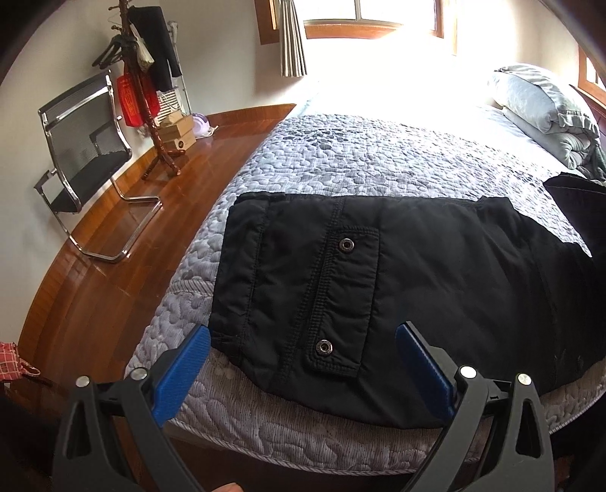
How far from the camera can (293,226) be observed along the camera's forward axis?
18.9cm

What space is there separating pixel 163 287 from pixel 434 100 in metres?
1.587

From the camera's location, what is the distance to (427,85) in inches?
52.23

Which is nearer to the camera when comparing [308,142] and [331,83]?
[308,142]

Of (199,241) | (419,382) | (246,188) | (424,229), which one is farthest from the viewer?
(246,188)

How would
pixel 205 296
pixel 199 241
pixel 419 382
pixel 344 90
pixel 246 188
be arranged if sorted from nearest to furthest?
pixel 419 382 → pixel 205 296 → pixel 199 241 → pixel 246 188 → pixel 344 90

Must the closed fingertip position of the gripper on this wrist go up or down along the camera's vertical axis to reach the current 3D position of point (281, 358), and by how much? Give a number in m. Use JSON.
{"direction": "down", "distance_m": 0.036}

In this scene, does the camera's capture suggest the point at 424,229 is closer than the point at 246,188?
Yes

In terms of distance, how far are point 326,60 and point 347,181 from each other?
1827 mm

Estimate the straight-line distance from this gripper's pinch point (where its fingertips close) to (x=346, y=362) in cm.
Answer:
4.6

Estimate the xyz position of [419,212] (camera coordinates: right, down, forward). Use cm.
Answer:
(10.7, -4.2, 19.2)

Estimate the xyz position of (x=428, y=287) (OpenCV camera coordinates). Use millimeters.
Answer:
(96, 23, 158)

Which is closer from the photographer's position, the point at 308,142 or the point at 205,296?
the point at 205,296

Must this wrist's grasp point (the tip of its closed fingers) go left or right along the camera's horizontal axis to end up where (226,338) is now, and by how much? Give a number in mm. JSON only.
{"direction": "left", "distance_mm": 54}

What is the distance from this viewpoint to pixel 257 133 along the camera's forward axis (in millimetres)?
1764

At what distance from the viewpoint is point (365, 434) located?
132 millimetres

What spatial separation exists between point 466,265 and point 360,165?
0.863ft

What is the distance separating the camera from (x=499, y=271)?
0.156 metres

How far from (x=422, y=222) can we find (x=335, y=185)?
168 millimetres

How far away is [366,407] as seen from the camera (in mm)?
126

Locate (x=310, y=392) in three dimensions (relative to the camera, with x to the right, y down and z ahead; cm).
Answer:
(0.5, 8.9, 13.6)

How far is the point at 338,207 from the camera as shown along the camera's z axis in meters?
0.195

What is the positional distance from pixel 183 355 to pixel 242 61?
2271mm

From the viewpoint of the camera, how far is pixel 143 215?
1.175 m

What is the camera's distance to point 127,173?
139.6 centimetres

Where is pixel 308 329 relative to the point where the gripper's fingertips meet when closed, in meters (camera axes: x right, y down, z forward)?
(0.005, 0.016, 0.028)

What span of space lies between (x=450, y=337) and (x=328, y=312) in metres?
0.093
